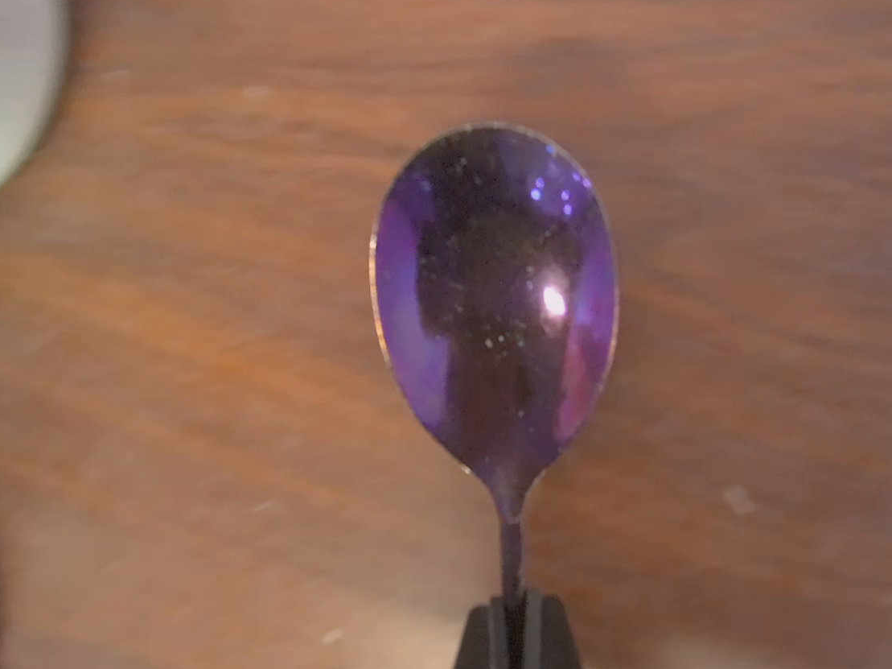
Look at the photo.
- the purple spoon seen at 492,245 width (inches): 1.3
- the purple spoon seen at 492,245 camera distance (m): 0.081
